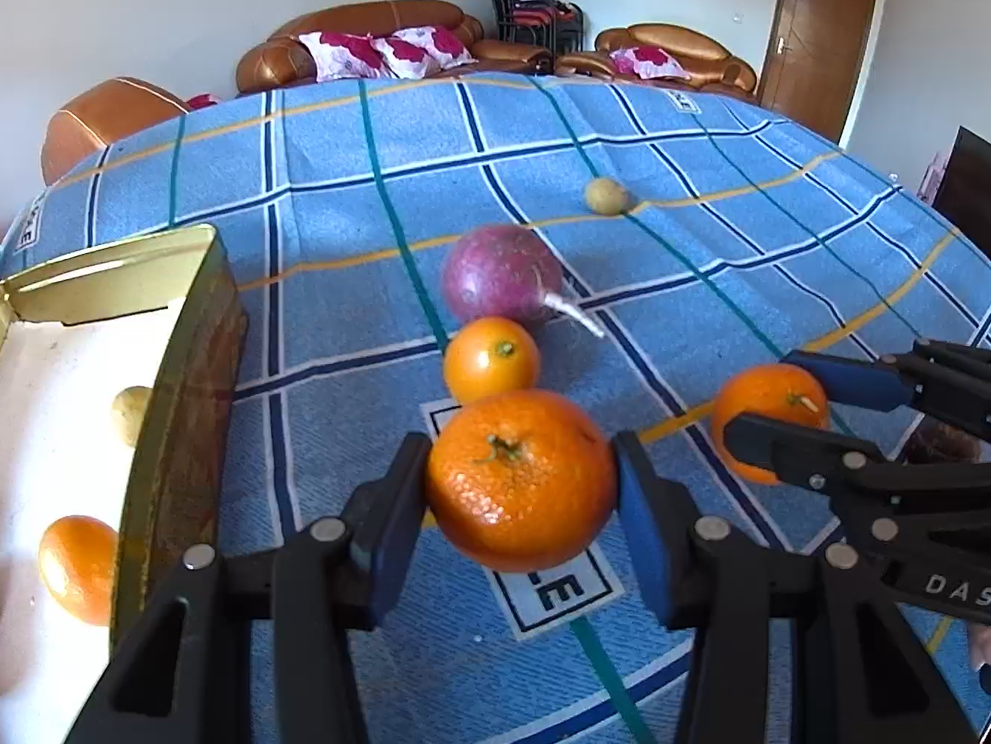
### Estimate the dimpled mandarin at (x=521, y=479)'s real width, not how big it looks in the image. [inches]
1.8 inches

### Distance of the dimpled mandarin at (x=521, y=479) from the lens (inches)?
The depth is 3.6 inches.

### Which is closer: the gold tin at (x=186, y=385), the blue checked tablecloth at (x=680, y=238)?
Looks like the gold tin.

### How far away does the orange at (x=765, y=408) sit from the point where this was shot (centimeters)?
I'd estimate 13.5 centimeters.

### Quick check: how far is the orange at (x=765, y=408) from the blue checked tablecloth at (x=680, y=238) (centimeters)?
Around 17.0 centimeters, point to point.

